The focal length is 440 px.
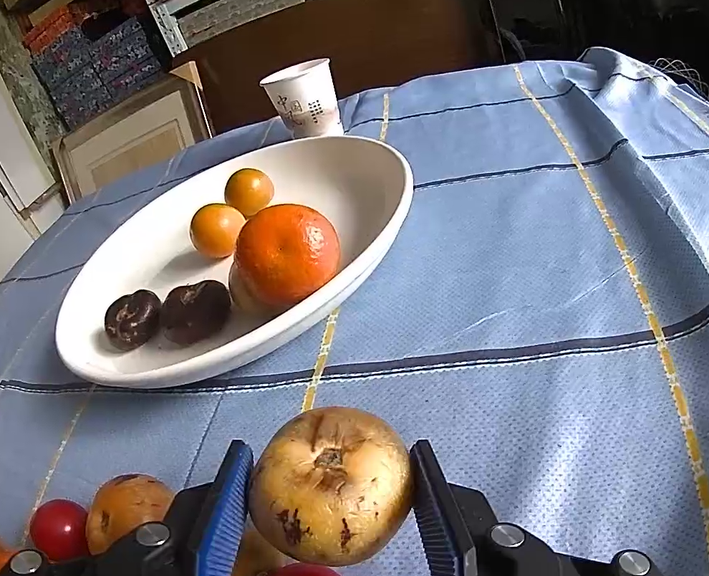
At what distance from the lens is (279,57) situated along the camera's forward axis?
114.7 cm

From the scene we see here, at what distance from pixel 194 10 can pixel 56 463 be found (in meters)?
1.369

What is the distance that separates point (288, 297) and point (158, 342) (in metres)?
0.106

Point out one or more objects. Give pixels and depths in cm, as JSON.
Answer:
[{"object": "pale yellow fruit", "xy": [331, 485], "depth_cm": 9.9}]

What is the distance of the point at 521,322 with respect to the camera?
0.191 m

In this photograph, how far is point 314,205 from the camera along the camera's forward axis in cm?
32.3

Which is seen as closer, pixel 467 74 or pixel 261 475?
pixel 261 475

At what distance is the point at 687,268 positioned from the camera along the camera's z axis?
0.561ft

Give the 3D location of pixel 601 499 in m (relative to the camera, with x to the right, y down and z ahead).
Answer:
(0.085, 0.068, 0.120)

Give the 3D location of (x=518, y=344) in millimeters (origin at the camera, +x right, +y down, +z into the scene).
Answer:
(72, 23, 182)

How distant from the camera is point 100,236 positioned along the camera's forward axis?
0.464 m

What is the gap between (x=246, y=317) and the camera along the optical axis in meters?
0.233

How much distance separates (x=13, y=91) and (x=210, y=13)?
31.82 inches

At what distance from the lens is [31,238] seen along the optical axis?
1.265 metres

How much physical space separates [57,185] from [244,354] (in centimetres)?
166.7

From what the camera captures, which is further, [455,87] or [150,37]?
[150,37]

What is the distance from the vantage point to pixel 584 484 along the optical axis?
0.415ft
